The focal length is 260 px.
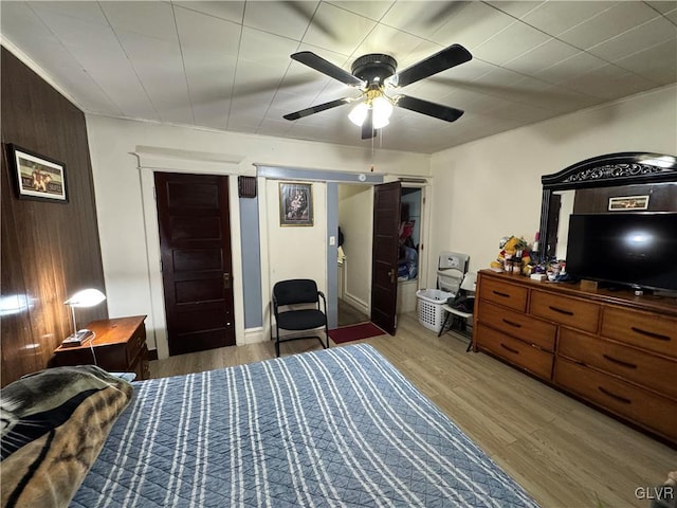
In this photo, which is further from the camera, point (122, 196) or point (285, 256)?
point (285, 256)

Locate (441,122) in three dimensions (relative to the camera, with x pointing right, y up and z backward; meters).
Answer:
(1.01, 1.29, -2.59)

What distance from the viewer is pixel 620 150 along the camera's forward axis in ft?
7.25

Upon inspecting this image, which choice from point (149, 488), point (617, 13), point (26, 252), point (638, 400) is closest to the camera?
point (149, 488)

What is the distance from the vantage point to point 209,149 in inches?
111

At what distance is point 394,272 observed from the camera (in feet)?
11.0

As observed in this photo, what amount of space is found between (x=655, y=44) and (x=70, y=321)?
13.5 feet

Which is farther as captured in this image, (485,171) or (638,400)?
(485,171)

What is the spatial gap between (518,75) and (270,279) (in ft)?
9.76

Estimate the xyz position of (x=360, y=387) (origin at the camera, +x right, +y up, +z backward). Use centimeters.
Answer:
(12, -74, -146)

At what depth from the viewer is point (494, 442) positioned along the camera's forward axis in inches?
70.0

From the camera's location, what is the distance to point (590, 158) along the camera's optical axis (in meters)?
2.35

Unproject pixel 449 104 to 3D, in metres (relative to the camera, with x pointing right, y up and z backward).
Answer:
(0.93, 1.26, -2.23)

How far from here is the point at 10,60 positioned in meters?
1.45

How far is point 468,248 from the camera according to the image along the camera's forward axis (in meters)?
3.58

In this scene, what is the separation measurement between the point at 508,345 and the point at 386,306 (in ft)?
4.66

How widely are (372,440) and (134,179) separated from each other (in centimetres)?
300

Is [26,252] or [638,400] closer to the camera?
[26,252]

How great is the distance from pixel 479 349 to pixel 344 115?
9.32ft

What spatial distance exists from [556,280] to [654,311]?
67 cm

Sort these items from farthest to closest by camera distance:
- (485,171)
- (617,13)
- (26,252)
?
(485,171) → (26,252) → (617,13)

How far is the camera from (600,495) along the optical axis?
1449mm

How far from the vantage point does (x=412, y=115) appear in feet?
8.01
